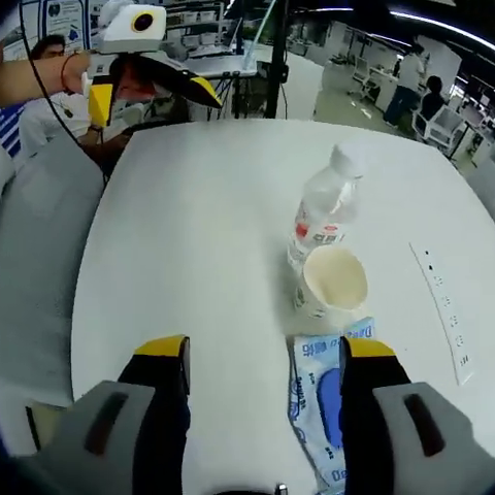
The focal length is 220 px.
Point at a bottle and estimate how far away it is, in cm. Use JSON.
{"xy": [329, 201], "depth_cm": 18.7}
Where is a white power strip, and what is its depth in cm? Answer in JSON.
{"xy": [430, 268], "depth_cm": 31.0}
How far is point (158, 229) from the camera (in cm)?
30.8
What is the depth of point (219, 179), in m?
0.381
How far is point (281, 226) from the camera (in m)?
0.332
